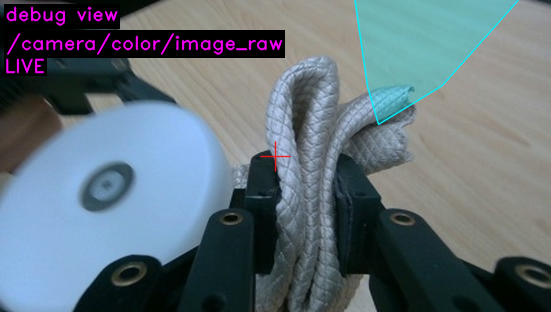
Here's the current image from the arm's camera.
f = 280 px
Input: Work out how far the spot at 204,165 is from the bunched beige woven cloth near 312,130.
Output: approximately 0.037 meters
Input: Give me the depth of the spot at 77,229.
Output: approximately 0.086 meters
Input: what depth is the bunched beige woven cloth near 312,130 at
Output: approximately 0.086 meters
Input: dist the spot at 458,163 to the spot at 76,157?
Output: approximately 0.238 meters
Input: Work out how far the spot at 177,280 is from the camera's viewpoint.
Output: approximately 0.061 meters
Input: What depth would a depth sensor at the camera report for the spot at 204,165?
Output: approximately 0.093 meters
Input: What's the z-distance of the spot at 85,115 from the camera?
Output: approximately 0.172 meters
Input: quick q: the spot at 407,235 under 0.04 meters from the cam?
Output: no
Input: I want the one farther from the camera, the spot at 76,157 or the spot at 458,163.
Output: the spot at 458,163
